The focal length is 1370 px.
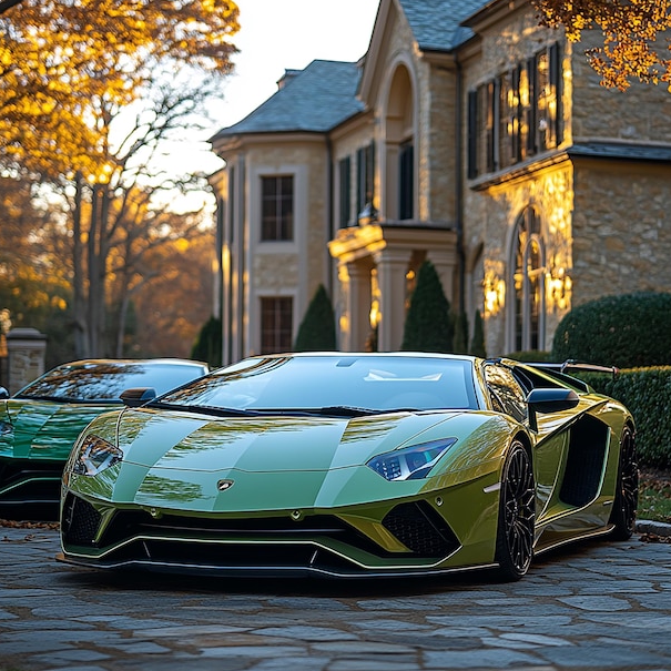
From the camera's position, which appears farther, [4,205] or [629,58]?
[4,205]

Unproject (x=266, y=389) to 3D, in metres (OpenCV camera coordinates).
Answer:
(-0.39, 0.31, 7.70)

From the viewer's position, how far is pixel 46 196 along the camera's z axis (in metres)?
52.6

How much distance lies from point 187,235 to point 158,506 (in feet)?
166

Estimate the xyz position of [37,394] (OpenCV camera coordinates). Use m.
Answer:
(-2.47, 0.49, 11.35)

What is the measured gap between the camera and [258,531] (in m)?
6.21

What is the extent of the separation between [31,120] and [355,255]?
34.4ft

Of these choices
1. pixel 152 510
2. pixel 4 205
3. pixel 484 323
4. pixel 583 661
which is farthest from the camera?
pixel 4 205

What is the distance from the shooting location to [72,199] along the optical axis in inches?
1805

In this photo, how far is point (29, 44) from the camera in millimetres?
21715

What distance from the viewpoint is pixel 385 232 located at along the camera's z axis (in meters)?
28.8

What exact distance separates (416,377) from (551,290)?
1651 cm

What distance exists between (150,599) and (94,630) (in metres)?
0.84

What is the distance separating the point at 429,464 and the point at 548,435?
1641 mm

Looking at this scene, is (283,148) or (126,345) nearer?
(283,148)

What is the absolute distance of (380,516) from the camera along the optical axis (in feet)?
20.4

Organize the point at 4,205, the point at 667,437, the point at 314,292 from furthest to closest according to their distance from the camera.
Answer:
the point at 4,205
the point at 314,292
the point at 667,437

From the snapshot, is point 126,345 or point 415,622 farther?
point 126,345

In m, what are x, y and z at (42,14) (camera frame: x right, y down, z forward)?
(-4.53, -4.95, 21.21)

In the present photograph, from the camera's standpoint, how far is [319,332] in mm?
36314

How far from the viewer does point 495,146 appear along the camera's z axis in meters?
27.1

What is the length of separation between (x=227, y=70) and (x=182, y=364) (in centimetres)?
2005

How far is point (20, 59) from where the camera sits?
21762 millimetres
